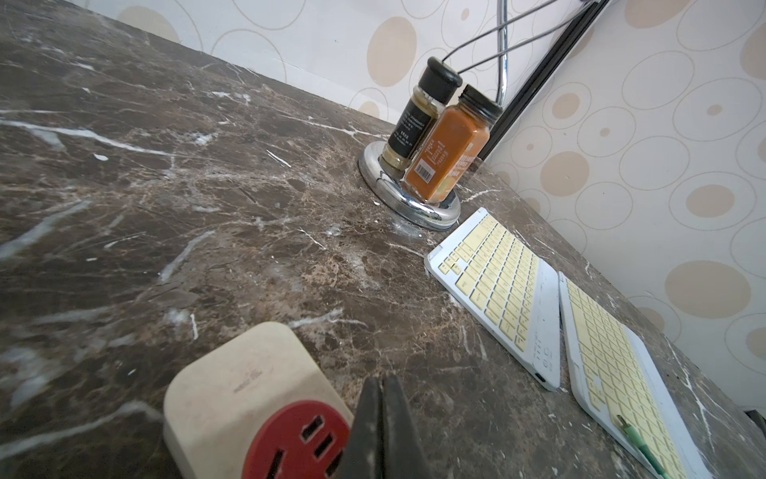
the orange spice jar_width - 51 mm
